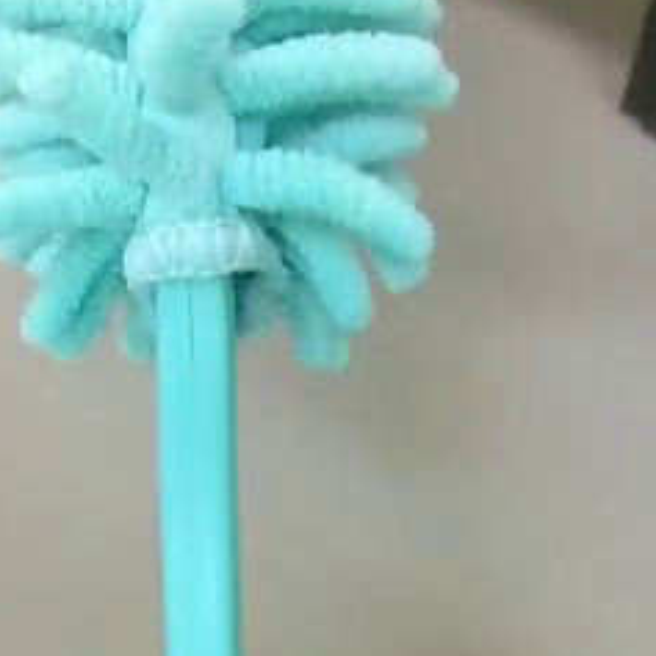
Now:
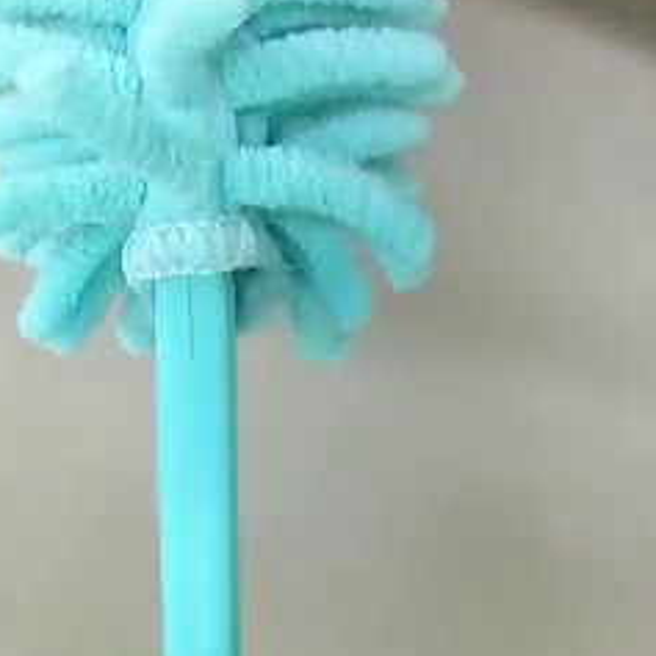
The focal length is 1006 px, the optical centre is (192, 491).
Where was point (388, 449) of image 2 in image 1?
hidden
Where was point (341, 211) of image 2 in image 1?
moved
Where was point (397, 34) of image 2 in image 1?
moved
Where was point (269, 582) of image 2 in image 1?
[84, 440]
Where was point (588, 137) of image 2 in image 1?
hidden
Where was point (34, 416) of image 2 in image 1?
out of view
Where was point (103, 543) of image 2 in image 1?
out of view
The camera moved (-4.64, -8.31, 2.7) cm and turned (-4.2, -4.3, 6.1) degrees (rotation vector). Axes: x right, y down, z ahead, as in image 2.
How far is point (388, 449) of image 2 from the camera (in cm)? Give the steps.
Match in image 1: hidden, so can't triangulate
Depth by eye ≈ 36.3 cm
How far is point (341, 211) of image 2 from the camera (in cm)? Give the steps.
Match in image 1: it moved, so can't triangulate
Depth by eye ≈ 11.1 cm
